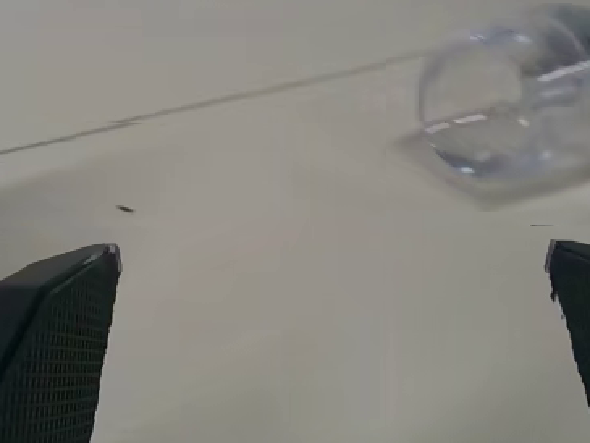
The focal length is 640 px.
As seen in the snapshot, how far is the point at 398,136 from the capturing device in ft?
0.935

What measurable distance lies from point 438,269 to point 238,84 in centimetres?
15.5

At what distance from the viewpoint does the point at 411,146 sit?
27.8 centimetres

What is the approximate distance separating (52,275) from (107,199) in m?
0.158

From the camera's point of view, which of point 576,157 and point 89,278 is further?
point 576,157

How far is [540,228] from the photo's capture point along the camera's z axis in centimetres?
23.7

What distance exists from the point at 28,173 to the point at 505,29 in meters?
0.216

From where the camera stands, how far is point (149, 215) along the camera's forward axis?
22.4 cm

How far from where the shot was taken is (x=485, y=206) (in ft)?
0.809

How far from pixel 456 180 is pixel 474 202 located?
1.6cm

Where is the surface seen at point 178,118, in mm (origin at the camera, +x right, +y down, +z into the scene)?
(-52, -46, 285)

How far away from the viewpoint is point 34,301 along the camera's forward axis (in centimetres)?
7.2

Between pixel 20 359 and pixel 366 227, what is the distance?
17.3 centimetres

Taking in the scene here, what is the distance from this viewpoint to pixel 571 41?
0.882ft

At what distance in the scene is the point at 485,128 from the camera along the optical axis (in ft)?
0.967

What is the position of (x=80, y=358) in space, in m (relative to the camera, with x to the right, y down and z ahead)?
(-0.028, 0.018, 0.083)

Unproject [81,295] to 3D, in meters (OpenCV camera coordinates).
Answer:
(-0.028, 0.010, 0.084)

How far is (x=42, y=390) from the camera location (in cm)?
7.1
